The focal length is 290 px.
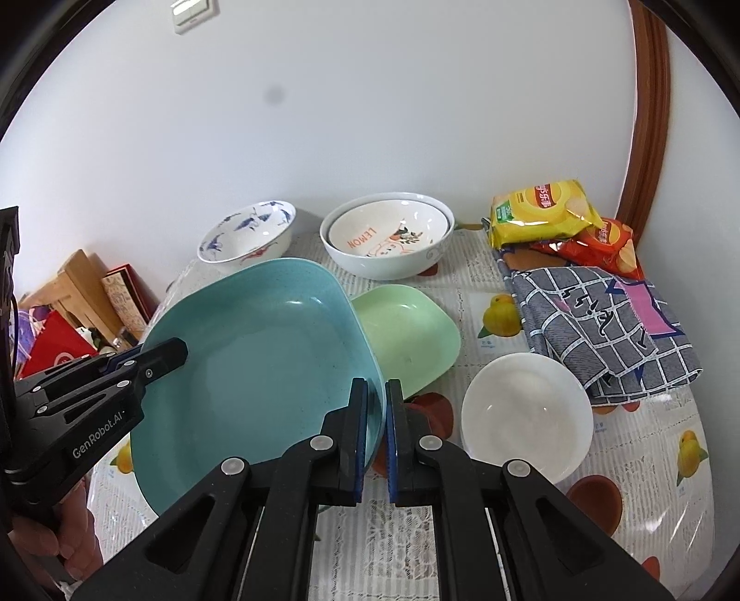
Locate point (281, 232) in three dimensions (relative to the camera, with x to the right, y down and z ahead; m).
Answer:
(-0.136, -0.119, 0.385)

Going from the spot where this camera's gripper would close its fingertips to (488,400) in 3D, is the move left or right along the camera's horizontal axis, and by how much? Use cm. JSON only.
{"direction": "right", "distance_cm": 10.0}

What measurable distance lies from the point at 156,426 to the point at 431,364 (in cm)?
26.3

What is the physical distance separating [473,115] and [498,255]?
0.239m

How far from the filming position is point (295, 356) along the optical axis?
0.148 metres

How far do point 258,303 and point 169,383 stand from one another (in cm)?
7.9

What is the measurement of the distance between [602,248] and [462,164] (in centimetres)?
27.1

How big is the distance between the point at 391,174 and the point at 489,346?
0.328 metres

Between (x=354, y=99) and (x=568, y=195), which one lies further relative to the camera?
(x=354, y=99)

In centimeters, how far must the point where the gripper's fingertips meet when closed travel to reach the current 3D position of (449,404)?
16.8

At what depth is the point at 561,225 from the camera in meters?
0.331

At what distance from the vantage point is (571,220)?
319 mm

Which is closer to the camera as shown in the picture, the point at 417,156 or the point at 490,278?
the point at 490,278

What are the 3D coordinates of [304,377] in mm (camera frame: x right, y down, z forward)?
(-37, 32, 142)

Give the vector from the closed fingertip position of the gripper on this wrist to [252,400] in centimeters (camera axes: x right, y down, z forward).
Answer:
(-6.8, 1.0, 1.0)

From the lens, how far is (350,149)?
0.420 m

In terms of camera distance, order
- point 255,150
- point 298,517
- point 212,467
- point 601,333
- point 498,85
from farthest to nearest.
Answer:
point 255,150
point 498,85
point 601,333
point 212,467
point 298,517

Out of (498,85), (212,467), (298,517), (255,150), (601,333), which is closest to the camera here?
(298,517)

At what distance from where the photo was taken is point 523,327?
0.312m

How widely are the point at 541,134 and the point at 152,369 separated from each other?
59.2cm

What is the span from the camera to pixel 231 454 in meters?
0.126

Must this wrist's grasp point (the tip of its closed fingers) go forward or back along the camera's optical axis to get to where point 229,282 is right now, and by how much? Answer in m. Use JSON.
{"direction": "forward", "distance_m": 0.030}

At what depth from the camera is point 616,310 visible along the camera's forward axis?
271 millimetres

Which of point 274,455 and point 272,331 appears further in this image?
point 272,331

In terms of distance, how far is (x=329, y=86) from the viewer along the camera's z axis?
1.108ft

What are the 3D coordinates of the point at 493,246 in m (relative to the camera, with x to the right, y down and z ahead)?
(0.178, -0.104, 0.399)

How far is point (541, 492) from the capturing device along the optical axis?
0.171 feet
